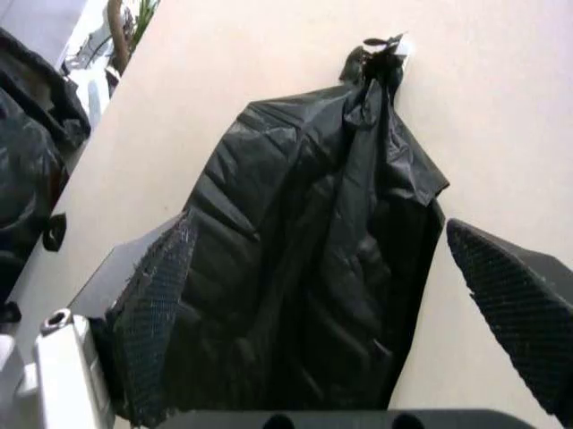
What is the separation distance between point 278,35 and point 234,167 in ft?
0.873

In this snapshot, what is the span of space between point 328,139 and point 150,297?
342mm

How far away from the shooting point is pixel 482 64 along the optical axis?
0.396 metres

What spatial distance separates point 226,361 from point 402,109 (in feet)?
1.185

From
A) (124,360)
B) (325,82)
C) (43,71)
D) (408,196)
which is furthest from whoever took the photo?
(43,71)

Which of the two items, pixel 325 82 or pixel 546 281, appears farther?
pixel 325 82

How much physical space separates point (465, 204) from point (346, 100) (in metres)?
0.184

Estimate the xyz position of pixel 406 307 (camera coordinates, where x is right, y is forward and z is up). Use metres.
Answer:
(0.125, 0.296, -0.069)

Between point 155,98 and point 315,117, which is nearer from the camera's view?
point 315,117

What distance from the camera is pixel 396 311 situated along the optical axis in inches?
11.92

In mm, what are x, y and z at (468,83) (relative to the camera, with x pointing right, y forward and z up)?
(253, 396, 137)

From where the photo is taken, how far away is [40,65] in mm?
848

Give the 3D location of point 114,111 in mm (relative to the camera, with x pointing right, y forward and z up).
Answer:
(-370, 632, 173)

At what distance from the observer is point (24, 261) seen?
0.600 metres

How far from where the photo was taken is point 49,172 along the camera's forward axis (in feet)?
2.005

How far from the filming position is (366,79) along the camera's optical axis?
0.421 m

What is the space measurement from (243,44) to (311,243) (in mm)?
339

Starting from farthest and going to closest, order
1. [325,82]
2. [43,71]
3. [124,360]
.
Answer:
[43,71] → [325,82] → [124,360]

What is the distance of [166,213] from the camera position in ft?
1.702

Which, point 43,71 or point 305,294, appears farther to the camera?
point 43,71

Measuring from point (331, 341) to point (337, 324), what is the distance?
0.054 feet

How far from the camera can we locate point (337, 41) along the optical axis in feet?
1.598

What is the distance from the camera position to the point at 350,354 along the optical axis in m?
0.320
